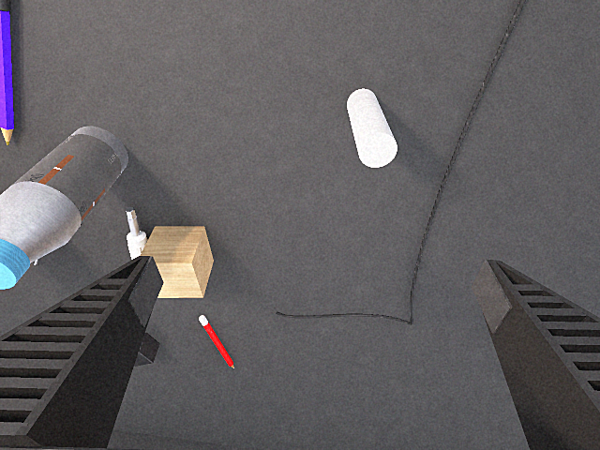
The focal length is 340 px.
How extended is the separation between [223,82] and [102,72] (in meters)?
0.089

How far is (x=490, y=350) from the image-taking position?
1.642ft

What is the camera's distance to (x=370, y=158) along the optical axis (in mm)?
209

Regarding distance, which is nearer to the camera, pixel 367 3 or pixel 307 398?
pixel 367 3

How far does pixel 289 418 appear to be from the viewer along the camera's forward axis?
26.77 inches

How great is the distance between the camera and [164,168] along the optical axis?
30.4cm

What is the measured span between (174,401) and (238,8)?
0.656m

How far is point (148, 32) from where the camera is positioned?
23.3 cm

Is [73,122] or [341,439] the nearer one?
[73,122]

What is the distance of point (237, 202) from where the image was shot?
327 mm

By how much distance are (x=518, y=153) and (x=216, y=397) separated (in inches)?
23.82

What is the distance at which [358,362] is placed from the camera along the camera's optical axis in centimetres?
52.8

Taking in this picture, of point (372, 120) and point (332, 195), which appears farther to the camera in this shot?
point (332, 195)

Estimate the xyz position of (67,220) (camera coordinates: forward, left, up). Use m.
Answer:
(0.219, 0.151, 0.003)

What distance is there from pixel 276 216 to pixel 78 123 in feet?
0.608

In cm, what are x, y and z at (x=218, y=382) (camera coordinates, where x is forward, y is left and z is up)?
(57.8, 13.9, -26.9)

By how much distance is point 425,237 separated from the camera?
35.0cm
